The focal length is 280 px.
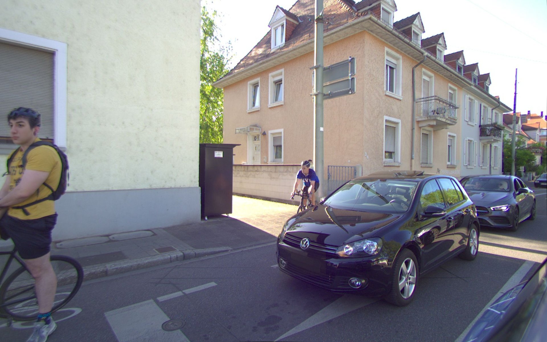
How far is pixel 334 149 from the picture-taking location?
13308 mm

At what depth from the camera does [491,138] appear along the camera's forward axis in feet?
76.5

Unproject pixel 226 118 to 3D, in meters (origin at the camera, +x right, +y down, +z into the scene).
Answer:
(-3.22, -3.48, 20.73)

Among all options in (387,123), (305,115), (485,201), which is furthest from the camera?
(305,115)

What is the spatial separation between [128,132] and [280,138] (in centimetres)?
1097

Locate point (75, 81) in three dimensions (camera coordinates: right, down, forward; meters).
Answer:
(-3.81, -1.62, 5.53)

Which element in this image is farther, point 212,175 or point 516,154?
point 516,154

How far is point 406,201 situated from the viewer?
4428 mm

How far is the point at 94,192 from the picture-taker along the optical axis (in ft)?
18.7

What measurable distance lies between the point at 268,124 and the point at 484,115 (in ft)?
62.5

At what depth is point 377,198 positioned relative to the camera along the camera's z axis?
209 inches

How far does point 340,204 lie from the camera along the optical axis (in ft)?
15.2

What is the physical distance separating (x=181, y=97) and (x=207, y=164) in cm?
171

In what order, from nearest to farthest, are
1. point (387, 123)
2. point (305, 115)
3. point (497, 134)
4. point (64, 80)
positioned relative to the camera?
point (64, 80)
point (387, 123)
point (305, 115)
point (497, 134)

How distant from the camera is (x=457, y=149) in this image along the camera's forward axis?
19636 millimetres

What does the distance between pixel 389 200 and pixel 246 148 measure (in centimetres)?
1435

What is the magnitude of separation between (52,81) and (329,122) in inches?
423

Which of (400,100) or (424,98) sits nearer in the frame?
(400,100)

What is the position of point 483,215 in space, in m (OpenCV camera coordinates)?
(5.47, 1.19, 7.26)

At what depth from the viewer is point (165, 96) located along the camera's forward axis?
6.67m

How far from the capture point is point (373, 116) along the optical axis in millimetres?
12503

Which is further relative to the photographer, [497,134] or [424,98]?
[497,134]

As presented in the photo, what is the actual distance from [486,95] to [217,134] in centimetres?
2417
